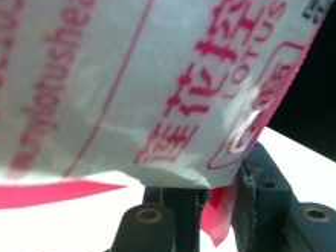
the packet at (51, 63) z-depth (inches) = 1.8
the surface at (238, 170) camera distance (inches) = 3.3
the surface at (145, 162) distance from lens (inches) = 2.5
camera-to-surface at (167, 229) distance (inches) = 2.6
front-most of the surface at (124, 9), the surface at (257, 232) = surface at (124, 9)
